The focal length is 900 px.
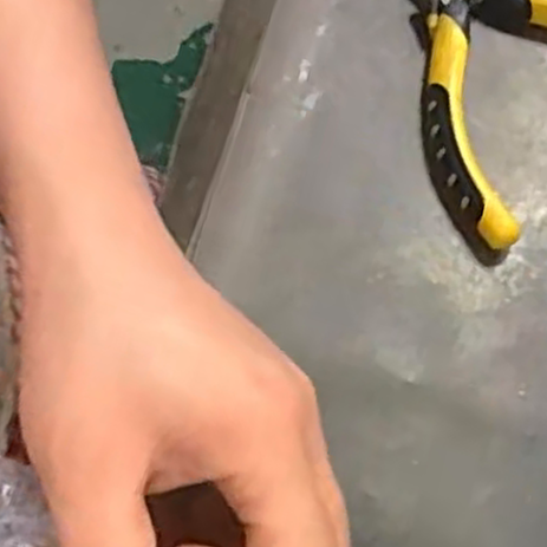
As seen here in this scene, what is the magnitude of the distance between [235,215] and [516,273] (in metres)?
0.097

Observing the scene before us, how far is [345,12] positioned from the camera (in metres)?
0.328

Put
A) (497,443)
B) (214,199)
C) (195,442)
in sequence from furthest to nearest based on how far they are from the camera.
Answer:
(214,199)
(497,443)
(195,442)

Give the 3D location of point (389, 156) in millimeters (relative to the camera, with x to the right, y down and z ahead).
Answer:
(41, -41, 314)

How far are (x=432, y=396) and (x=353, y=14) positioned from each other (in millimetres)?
142

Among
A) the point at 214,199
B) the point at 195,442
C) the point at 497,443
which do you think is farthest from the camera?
the point at 214,199

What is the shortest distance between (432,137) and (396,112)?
0.066 ft

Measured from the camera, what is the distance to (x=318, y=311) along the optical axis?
11.93 inches

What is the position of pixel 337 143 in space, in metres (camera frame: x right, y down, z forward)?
(0.023, -0.046, 0.318)

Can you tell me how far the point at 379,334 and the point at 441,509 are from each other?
5.7 centimetres

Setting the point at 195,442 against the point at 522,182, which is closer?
the point at 195,442

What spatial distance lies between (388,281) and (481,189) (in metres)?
0.044

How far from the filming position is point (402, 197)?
0.310m

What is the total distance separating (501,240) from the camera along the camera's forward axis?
29.1 cm

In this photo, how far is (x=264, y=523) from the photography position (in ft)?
0.725

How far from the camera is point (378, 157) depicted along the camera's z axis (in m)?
0.315

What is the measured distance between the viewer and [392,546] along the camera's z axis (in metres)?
0.280

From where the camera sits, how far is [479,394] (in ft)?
0.947

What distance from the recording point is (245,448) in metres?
0.221

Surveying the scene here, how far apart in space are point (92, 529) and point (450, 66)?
0.187 m

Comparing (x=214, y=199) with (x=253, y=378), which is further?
(x=214, y=199)

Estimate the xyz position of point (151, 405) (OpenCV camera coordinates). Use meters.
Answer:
(-0.029, 0.031, 0.219)
